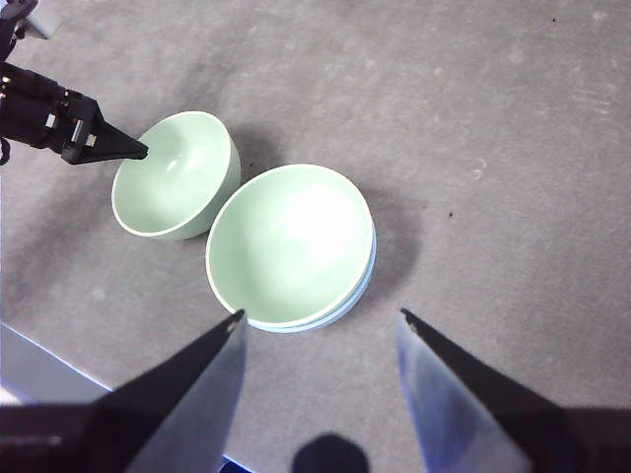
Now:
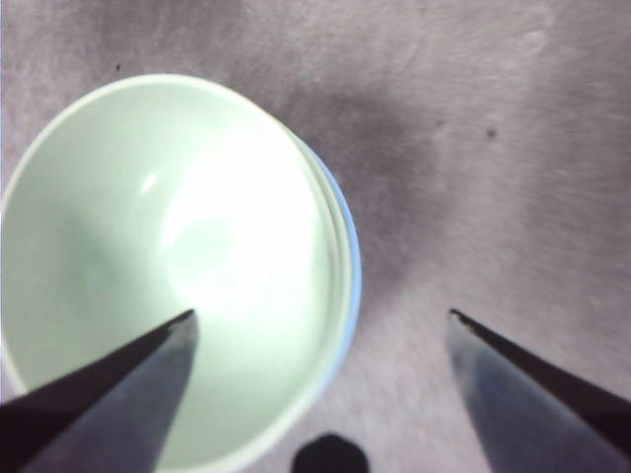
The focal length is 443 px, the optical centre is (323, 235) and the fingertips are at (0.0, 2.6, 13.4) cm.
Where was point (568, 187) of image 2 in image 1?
[487, 243]
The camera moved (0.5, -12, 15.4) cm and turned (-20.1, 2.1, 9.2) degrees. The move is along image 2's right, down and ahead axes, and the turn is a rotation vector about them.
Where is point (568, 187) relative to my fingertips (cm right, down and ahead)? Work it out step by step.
In image 1: (487, 243)
Lens distortion: small
Without the rotation = (487, 243) rotated by (20.1, -2.1, -9.2) degrees = (465, 56)
Disparity in y = 56 - 187 = -131 px
Pixels from centre = 56 - 235 = -179 px
Depth = (focal length * move down - pixels from centre * move ahead) / disparity = (443 * (-12) - (-179) * 15.4) / (-131) = (-5316 - (-2756.6)) / (-131) = -2559.4 / (-131) = 19.5 cm
Right of the camera = (x - centre x) * depth / focal length = (568 - 323) * 19.5 / 443 = 10.8 cm
Down from the camera = (y - centre y) * depth / focal length = (187 - 235) * 19.5 / 443 = -2.1 cm
Offset = (right, down, depth) - fingertips = (10.8, -2.1, 19.5) - (0.0, 2.6, 13.4) = (10.8, -4.7, 6.1) cm
Would the fingertips close on that exact spot? no
